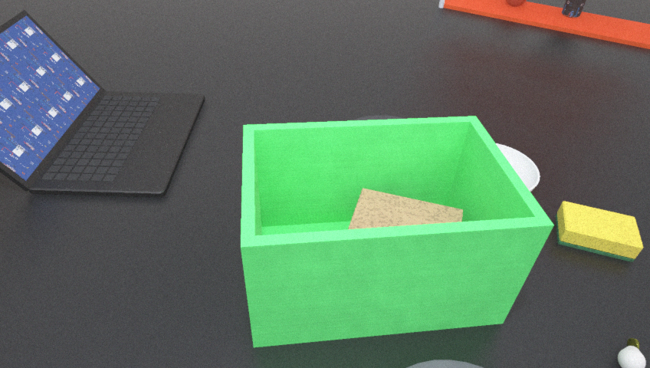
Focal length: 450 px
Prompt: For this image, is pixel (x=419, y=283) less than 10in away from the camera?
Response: Nope.

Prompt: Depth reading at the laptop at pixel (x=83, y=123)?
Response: 32.3in.

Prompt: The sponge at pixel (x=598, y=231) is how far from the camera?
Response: 24.6in.

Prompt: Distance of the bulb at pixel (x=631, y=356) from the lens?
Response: 19.3in.

